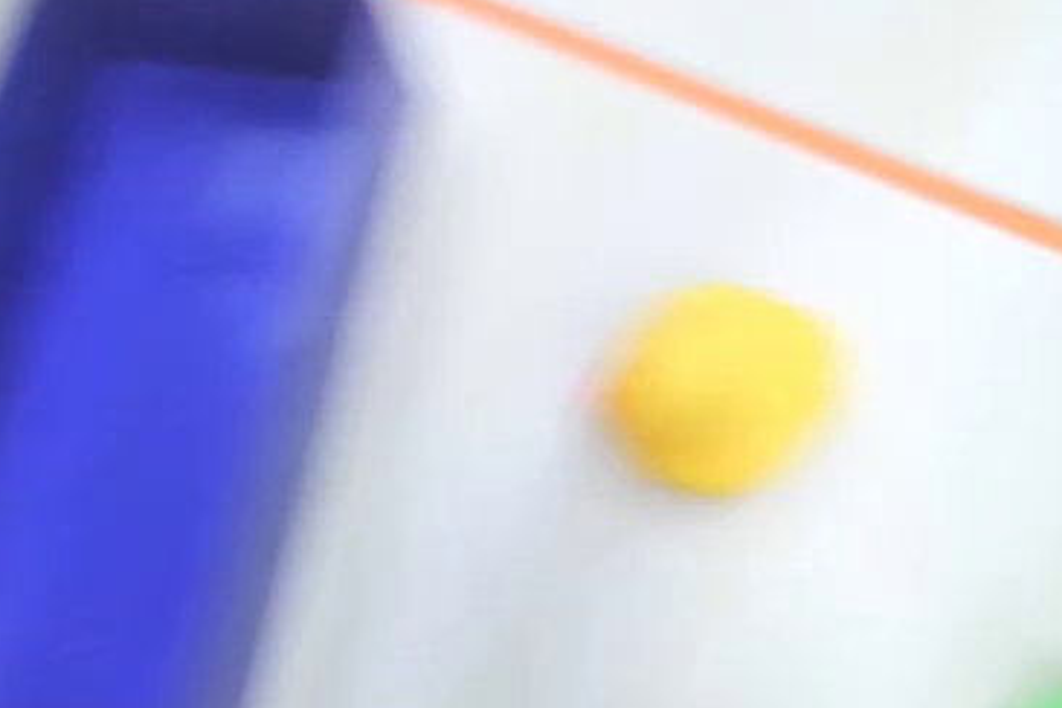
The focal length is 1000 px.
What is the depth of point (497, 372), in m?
0.30
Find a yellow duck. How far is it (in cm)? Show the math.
Position in the image: (726, 378)
Endpoints: (642, 469), (793, 308)
Apparent size = sqrt((793 - 642)**2 + (469 - 308)**2) = 221 px
True size ~ 6.1 cm
Distance = focal length * true size / apparent size = 1000 * 6.1 / 221 = 27.6 cm
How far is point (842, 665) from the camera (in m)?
0.25
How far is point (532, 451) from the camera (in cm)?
29.1
